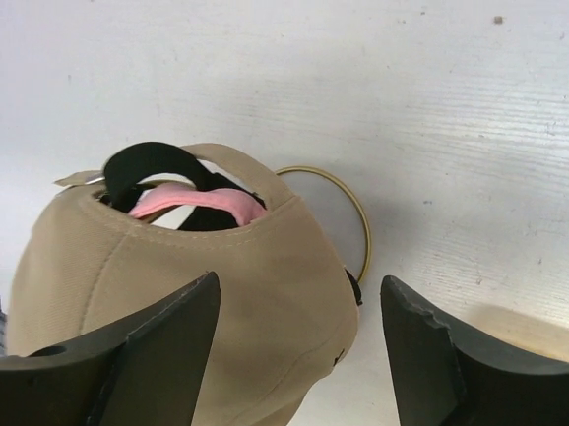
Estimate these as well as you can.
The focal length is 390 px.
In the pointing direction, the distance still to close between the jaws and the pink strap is 4.0 centimetres.
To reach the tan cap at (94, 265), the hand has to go left.
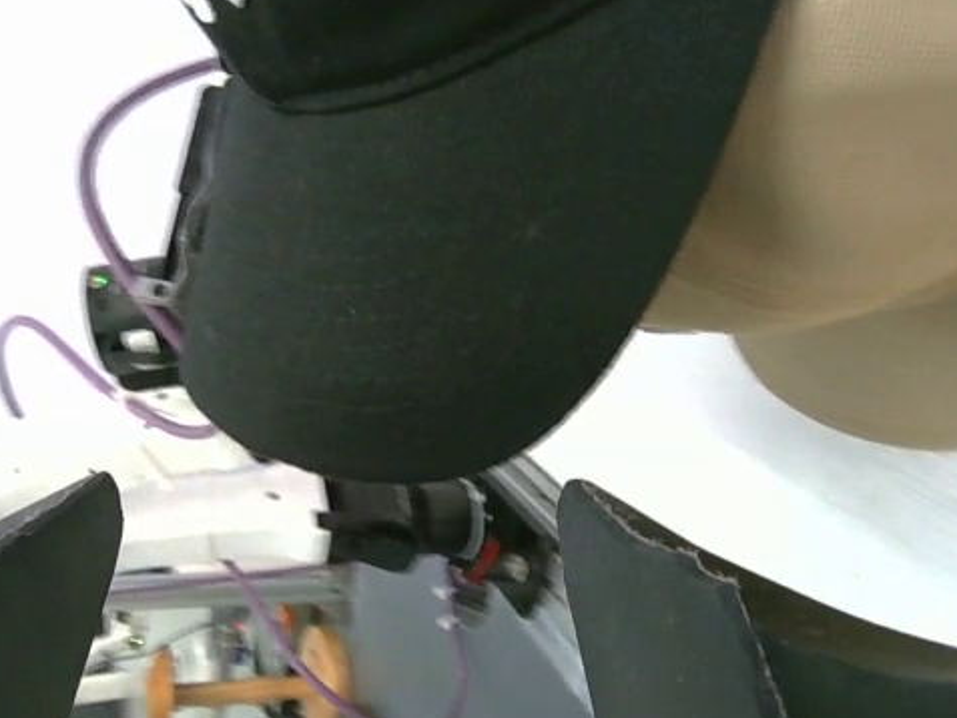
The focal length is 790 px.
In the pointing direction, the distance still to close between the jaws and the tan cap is 4.1 centimetres.
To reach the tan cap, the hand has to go right.
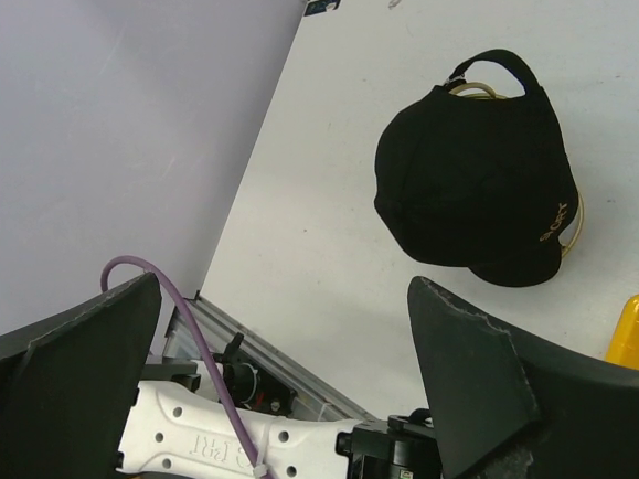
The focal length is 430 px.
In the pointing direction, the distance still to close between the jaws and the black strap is 24.2 centimetres.
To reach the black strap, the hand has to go right.
